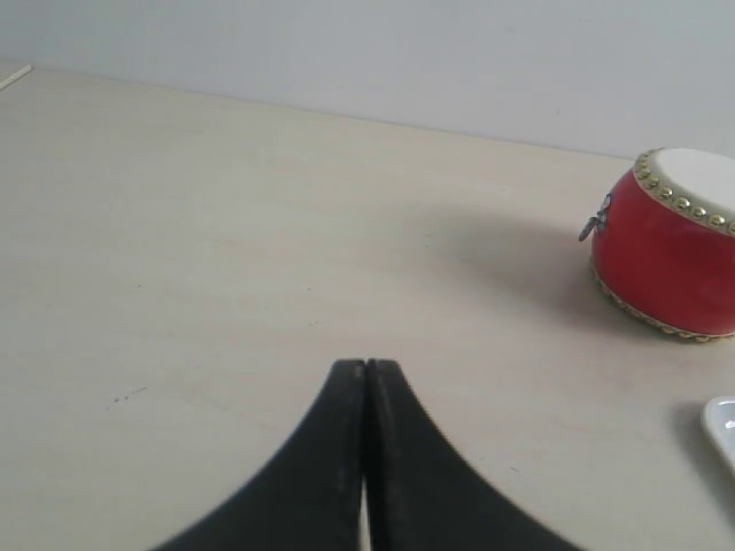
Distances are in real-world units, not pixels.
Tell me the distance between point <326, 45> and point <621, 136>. 36.9 cm
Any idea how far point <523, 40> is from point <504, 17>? 3.3 cm
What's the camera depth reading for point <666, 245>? 39.4 cm
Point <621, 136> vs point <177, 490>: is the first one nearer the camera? No
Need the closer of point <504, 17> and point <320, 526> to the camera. Point <320, 526>
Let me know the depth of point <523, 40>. 62.4 cm
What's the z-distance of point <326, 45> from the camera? 63.2 cm
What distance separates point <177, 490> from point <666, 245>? 34.3 cm
